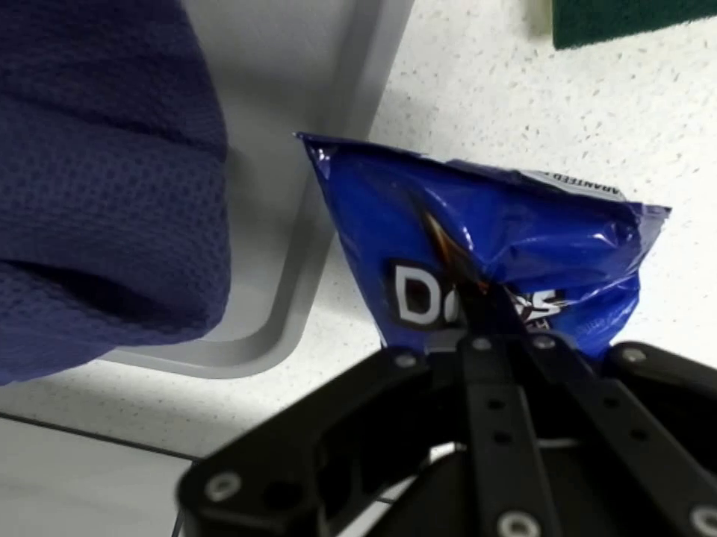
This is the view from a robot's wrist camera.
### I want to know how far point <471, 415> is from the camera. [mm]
It's roughly 92 mm from the lens.

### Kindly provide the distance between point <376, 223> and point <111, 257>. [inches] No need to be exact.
Straight line: 5 in.

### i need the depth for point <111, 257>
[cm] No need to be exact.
The camera is 22 cm from point <111, 257>.

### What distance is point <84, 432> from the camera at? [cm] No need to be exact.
The depth is 42 cm.

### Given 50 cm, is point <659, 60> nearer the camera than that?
yep

